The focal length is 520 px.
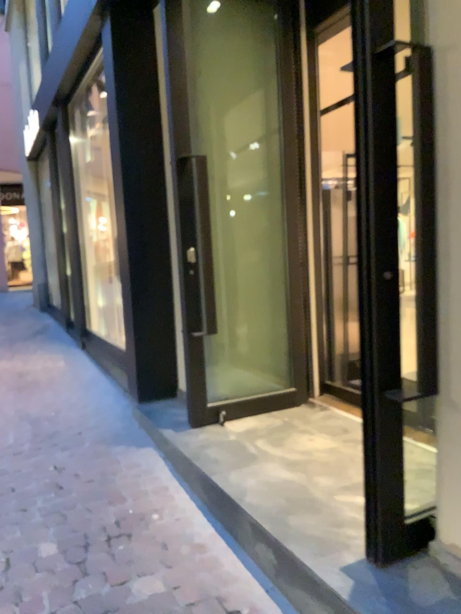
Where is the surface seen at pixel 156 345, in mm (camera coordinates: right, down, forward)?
(-509, 313, 3584)

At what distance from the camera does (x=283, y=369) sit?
3.43m

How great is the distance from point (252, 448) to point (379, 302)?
1.34 m

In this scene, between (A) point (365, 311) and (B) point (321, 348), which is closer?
(A) point (365, 311)

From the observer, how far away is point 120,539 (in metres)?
2.14

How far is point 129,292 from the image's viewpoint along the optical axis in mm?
3480

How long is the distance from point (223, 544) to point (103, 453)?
1124 millimetres

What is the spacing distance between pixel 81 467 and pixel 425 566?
1854 millimetres

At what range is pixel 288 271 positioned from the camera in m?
3.35

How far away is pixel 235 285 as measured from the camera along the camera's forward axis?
3.22m

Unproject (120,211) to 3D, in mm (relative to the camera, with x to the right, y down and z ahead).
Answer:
(-727, -594, 3434)

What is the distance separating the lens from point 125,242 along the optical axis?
346cm

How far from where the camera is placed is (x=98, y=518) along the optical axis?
2309 millimetres

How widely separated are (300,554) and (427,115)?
143 cm

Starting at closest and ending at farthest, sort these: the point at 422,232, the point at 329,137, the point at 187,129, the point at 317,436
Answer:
1. the point at 422,232
2. the point at 317,436
3. the point at 187,129
4. the point at 329,137

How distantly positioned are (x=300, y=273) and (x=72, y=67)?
2673 millimetres

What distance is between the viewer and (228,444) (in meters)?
2.70

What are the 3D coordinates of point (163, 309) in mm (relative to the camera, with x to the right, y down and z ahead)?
(-457, 63, 3568)

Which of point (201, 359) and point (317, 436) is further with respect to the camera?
point (201, 359)

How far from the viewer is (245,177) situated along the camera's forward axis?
321cm

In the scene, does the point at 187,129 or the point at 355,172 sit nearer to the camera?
the point at 355,172

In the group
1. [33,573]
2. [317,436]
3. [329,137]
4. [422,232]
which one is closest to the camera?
[422,232]

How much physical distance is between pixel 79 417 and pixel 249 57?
2.57m
